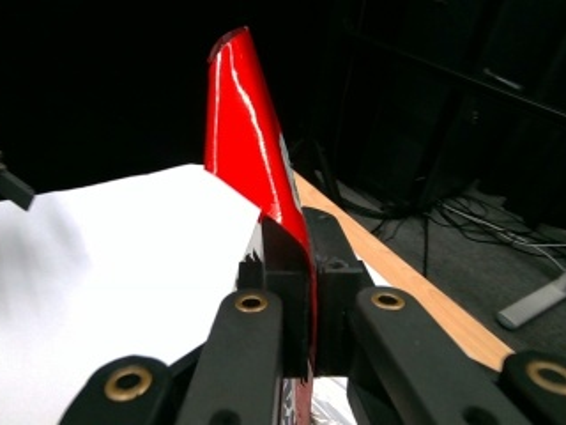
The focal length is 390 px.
**camera distance: the spot at pixel <554, 158> less than the spot at pixel <11, 305>?
Options: No | Yes**
No

**Looking at this photo, what's the depth of the spot at pixel <365, 254>?
Options: 26.4 cm | 56.6 cm**
56.6 cm

**Distance from the spot at pixel <460, 190> to the spot at pixel <542, 238>?
Options: 42.1 cm | 20.4 cm**
42.1 cm

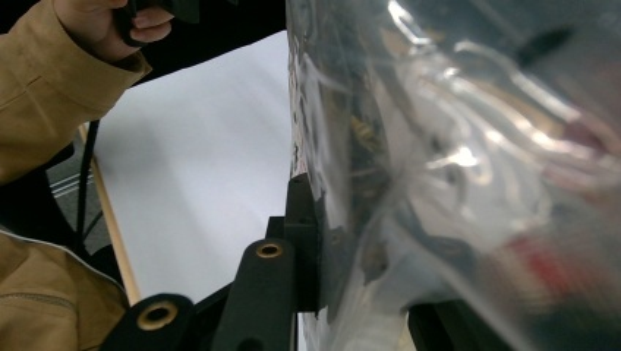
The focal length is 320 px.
**Looking at this photo, what's the depth of the spot at pixel <104, 326>?
Options: 52.9 cm | 32.2 cm**
32.2 cm

**Distance from the spot at pixel <300, 231> to the spot at pixel <230, 233>?
Options: 30.1 cm | 60.9 cm**
30.1 cm

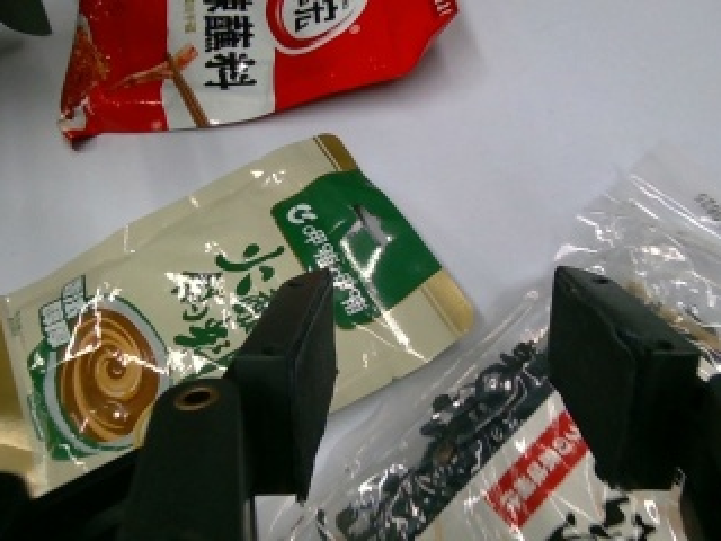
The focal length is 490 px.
**Looking at this photo, what's the depth of the spot at pixel <580, 93>?
Options: 49.5 cm | 11.2 cm | 23.6 cm**
23.6 cm

**Distance from the spot at pixel <580, 143> to the red packet at <251, 50>?
Options: 9.2 cm | 4.6 cm | 18.2 cm**
18.2 cm

